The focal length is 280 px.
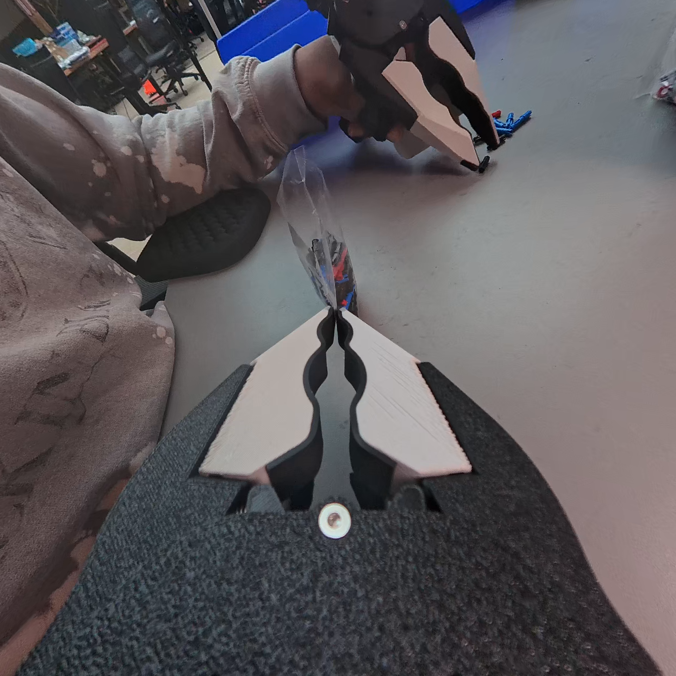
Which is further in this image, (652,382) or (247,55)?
(247,55)

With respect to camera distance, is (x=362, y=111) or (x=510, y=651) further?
(x=362, y=111)

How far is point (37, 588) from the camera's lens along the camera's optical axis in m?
0.16

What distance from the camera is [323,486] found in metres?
0.16

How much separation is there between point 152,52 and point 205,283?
19.173 feet

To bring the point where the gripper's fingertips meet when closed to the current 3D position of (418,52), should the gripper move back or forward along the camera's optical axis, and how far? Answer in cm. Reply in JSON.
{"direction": "forward", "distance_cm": 7.4}

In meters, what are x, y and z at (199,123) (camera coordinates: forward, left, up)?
(0.312, 0.152, 0.235)

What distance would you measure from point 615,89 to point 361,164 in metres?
0.22

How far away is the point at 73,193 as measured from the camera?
29.3 cm

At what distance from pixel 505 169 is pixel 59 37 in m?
5.25

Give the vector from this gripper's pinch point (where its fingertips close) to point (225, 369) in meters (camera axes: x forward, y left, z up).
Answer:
(0.084, 0.094, -0.041)

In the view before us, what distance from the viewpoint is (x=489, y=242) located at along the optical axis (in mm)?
206

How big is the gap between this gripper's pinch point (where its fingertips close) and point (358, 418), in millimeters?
84

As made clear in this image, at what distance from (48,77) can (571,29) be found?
367.6 centimetres

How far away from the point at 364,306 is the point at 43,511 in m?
0.24

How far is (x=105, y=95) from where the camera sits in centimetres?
343.3

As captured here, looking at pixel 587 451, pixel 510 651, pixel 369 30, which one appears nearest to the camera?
pixel 510 651

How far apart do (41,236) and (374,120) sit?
0.29 meters

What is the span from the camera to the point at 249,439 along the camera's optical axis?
0.07 meters

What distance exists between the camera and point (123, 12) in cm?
386.7

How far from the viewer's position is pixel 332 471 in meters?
0.17

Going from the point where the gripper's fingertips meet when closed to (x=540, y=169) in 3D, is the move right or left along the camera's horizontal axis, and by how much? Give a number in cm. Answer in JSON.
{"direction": "right", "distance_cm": 15.9}

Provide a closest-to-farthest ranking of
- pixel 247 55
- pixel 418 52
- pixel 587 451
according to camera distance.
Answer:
pixel 587 451 → pixel 418 52 → pixel 247 55

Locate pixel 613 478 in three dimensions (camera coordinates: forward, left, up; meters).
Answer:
(0.121, -0.118, -0.060)

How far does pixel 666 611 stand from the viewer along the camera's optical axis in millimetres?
99

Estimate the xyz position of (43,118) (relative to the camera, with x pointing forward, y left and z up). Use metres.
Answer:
(0.265, 0.275, 0.205)

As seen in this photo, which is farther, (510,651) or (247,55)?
(247,55)
